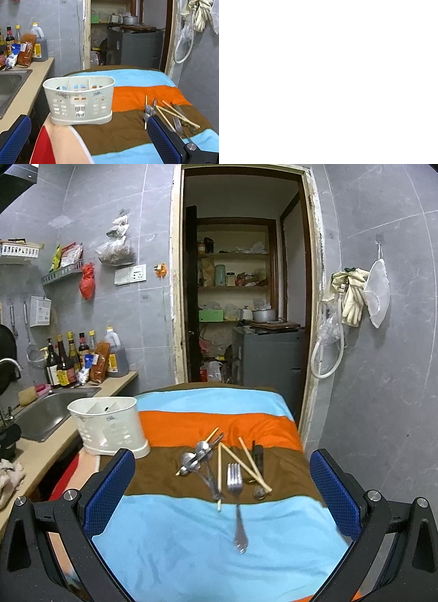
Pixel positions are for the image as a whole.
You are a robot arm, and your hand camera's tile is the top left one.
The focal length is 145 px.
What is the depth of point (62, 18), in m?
0.881
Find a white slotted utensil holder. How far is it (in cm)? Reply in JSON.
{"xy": [78, 99], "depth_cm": 35.3}
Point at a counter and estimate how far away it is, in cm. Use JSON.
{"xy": [8, 112], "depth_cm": 42.8}
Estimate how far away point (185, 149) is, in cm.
6.2
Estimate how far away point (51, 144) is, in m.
0.344
